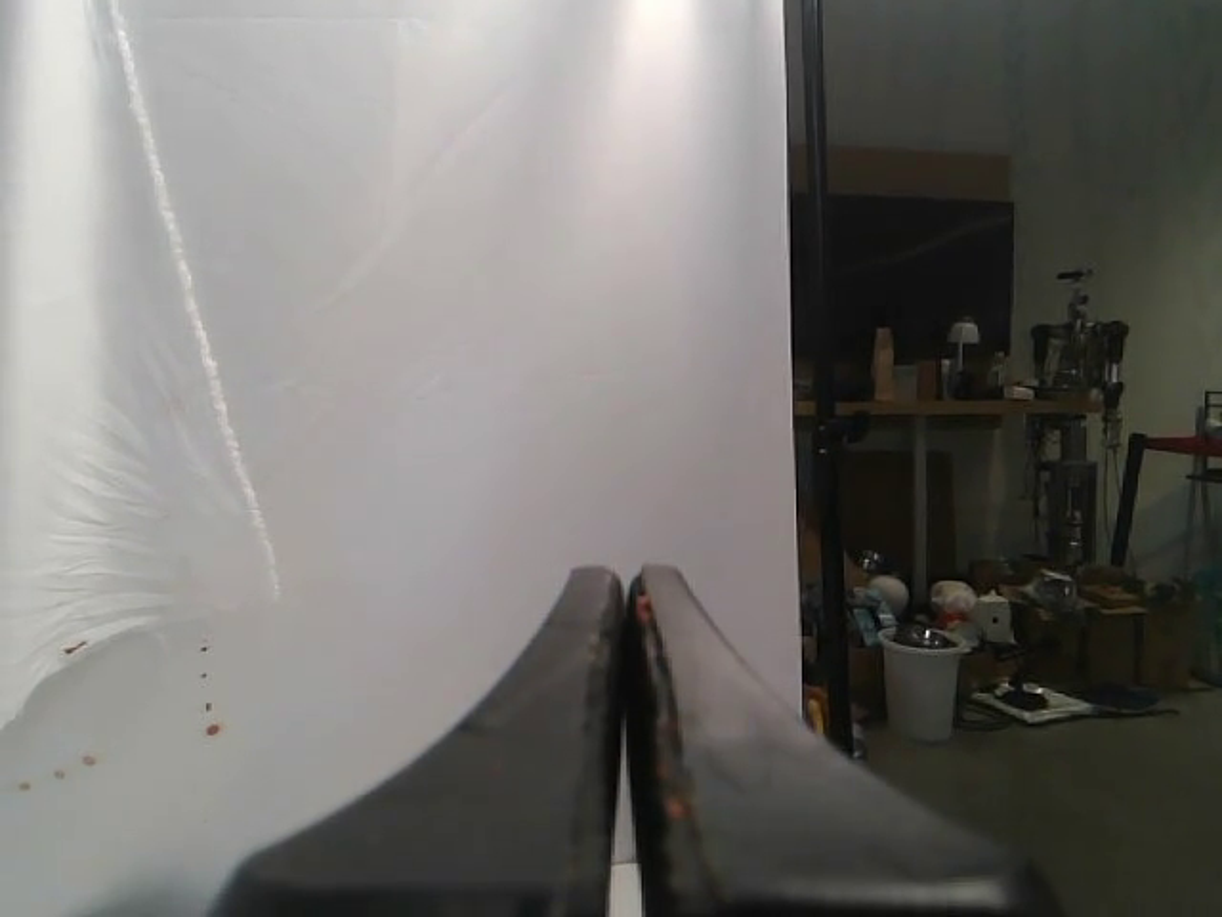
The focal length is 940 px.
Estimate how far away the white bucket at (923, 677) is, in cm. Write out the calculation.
True span ≈ 28.3 cm
Edges: (917, 739), (923, 648)
Span in the image = √((923 - 917)² + (739 - 648)²) = 91 px
Distance from the camera = focal length · true span / span in the image = 940 · 28.3 / 91 = 292.3 cm
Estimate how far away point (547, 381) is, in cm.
70.2
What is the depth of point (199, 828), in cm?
70.6
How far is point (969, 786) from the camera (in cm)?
256.9
